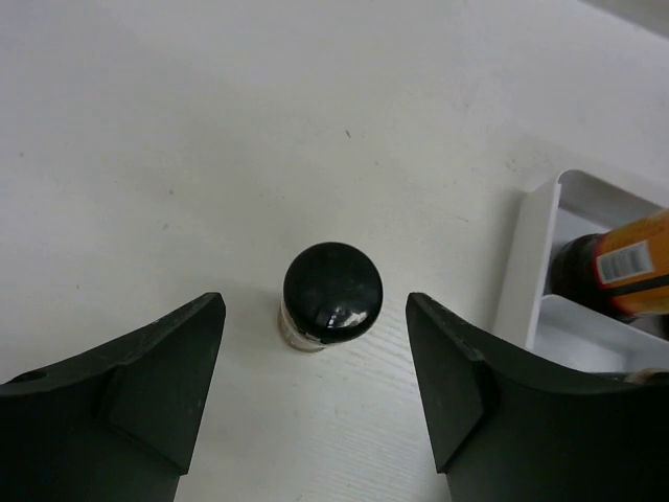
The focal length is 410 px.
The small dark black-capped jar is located 1.5cm from the end effector's fingertips.
